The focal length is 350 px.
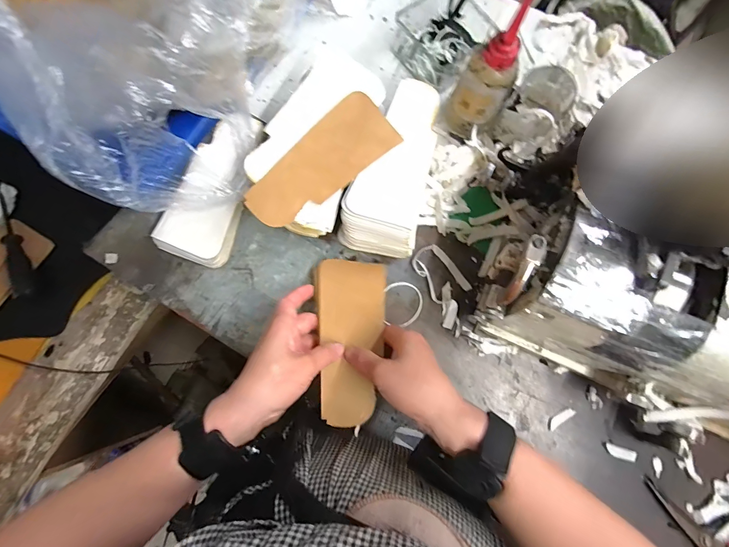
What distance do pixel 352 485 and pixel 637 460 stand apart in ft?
1.065

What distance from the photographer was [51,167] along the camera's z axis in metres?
0.249

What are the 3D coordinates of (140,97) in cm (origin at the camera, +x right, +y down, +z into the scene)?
(-16.8, -13.2, 25.9)

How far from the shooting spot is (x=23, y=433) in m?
0.421

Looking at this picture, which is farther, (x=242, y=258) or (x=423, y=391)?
(x=242, y=258)

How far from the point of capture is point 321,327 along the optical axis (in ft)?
1.162

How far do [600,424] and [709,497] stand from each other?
0.406 ft

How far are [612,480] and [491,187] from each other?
0.354m

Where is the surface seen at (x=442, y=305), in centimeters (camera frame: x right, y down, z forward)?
(9.2, 3.7, 40.5)

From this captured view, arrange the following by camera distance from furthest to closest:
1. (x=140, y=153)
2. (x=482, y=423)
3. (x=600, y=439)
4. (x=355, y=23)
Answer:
(x=355, y=23)
(x=600, y=439)
(x=140, y=153)
(x=482, y=423)

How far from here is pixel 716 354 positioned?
0.894ft

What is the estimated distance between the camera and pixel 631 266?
0.913 ft

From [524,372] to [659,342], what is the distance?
0.139 metres

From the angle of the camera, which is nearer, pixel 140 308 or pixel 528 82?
pixel 528 82

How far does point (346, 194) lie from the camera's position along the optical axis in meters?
0.361

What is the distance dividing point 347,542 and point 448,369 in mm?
241

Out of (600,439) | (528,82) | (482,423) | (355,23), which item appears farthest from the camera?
(355,23)

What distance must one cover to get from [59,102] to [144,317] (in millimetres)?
334

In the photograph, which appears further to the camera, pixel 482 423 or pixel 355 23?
pixel 355 23

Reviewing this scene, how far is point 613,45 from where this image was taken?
0.465m

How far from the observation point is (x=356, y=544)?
0.176 metres

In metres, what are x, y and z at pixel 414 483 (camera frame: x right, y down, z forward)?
(0.041, 0.174, 0.286)

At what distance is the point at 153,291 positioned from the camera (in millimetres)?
399
